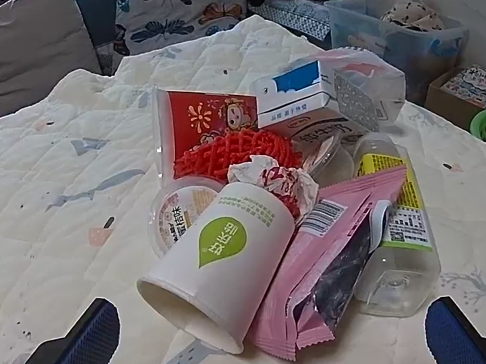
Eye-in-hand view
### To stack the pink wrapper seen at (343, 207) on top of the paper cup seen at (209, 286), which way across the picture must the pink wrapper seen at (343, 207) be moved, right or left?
left

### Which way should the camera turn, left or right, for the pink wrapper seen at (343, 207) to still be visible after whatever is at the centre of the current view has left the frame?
right

